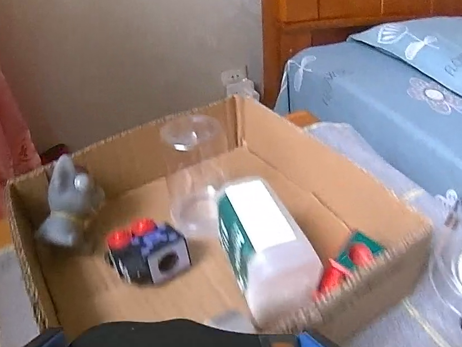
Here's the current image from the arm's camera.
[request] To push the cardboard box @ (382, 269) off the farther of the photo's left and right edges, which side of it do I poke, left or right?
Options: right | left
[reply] right
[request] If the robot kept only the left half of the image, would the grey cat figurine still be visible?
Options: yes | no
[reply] yes
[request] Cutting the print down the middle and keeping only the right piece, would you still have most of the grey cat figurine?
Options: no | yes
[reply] no
